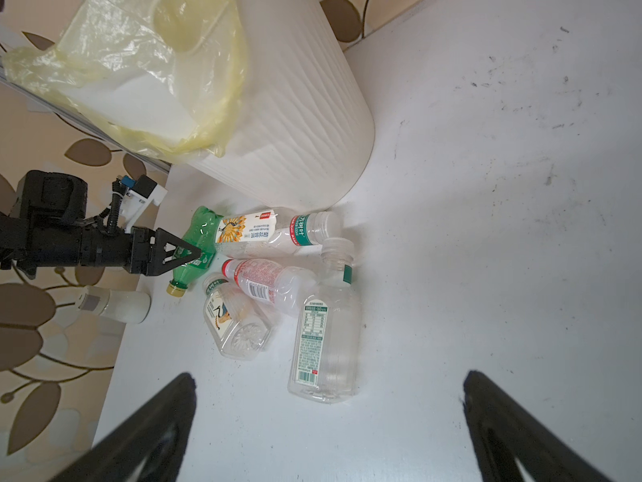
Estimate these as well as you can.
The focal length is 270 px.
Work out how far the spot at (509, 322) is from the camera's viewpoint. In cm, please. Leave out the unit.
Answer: 23.6
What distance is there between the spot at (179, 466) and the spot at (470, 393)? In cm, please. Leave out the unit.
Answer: 9.9
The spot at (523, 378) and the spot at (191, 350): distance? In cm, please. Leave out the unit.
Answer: 47.6
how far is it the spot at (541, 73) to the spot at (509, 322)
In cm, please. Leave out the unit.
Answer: 26.1
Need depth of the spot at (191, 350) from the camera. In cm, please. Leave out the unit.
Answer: 48.1
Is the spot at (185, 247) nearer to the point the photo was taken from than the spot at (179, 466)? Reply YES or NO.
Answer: NO
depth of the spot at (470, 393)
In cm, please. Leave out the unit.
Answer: 9.0
